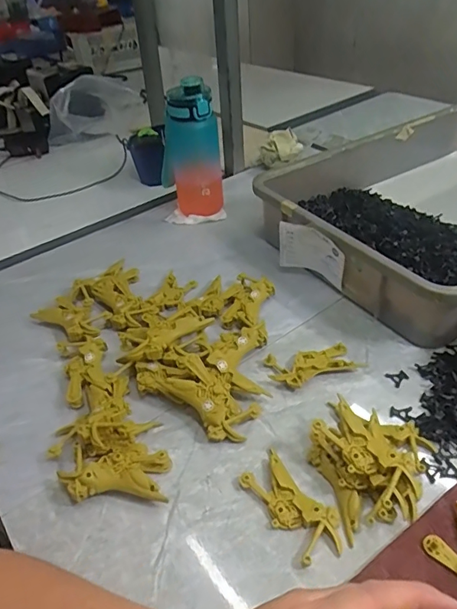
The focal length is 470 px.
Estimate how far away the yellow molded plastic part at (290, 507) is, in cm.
40.7
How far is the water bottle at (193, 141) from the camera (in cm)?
77.2
